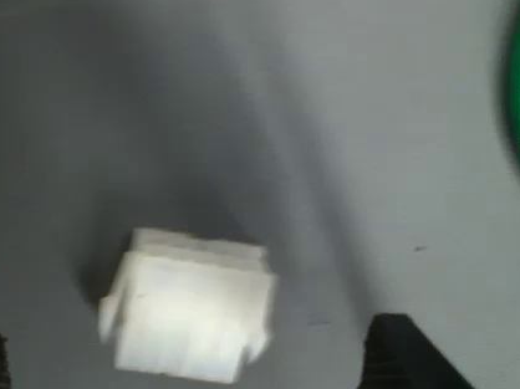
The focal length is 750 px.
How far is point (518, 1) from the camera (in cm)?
12.7
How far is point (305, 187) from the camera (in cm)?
13.7
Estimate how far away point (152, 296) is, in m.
0.130
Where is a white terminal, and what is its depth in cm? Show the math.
Location: (185, 312)
Endpoints: (108, 295), (267, 317)
Apparent size = sqrt((267 - 108)^2 + (317 - 295)^2) = 161 px
Real size: about 2.9 cm
Distance from the camera = focal length * real size / apparent size = 750 * 2.9 / 161 = 13.5 cm
